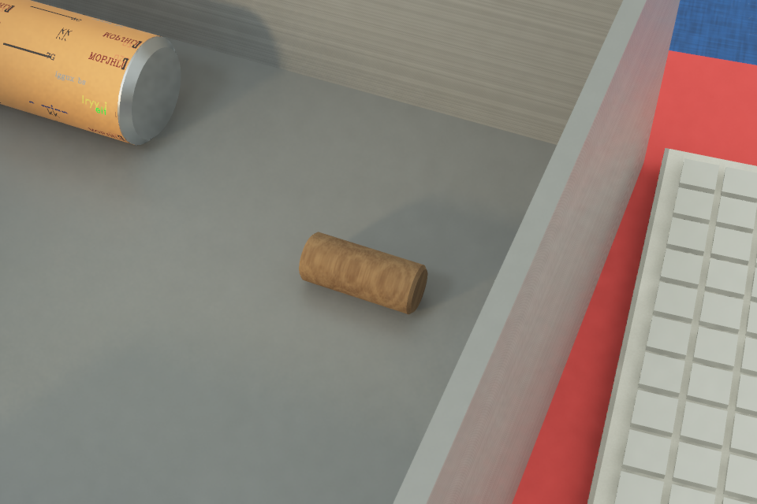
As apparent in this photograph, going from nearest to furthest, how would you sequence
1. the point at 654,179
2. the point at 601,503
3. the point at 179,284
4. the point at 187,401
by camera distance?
the point at 601,503
the point at 187,401
the point at 179,284
the point at 654,179

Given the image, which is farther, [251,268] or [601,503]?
[251,268]

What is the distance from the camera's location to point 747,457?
45.4 centimetres

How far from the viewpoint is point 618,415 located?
1.531ft

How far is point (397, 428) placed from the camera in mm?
477

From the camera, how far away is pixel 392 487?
46.0 cm

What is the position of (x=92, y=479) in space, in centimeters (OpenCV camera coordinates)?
(-11.1, 8.9, 46.4)

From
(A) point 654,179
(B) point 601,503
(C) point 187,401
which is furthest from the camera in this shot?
(A) point 654,179

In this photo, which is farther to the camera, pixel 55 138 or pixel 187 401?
pixel 55 138

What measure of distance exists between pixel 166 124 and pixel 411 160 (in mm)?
122

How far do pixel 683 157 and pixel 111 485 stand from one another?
0.296 metres

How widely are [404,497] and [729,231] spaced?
0.979ft

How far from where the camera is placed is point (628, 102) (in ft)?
1.394

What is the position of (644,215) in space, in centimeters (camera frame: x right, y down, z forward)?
(12.3, -1.7, 55.2)

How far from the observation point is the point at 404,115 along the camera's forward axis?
1.946ft

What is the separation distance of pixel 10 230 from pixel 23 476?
13.1cm

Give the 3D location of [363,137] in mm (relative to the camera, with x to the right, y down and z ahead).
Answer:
(-7, -56, 584)

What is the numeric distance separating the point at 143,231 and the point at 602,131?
24.7 cm

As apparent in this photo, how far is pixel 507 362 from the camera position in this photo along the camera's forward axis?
32.8 centimetres

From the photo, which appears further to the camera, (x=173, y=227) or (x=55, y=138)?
(x=55, y=138)

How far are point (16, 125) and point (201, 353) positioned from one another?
0.175 meters

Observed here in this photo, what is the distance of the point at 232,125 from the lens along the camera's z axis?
590 millimetres

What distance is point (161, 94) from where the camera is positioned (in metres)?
0.571
